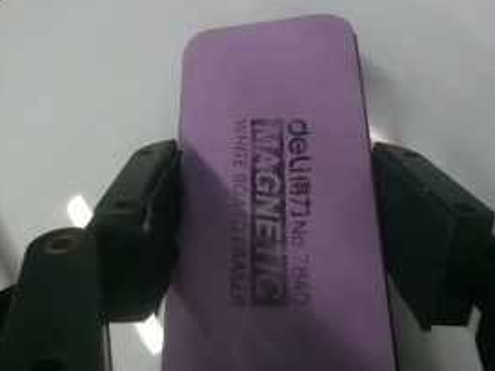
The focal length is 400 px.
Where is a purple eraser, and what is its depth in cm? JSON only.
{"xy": [275, 306], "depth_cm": 7.8}
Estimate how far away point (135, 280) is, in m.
0.07
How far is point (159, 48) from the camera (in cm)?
16.1
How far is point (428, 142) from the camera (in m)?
0.12
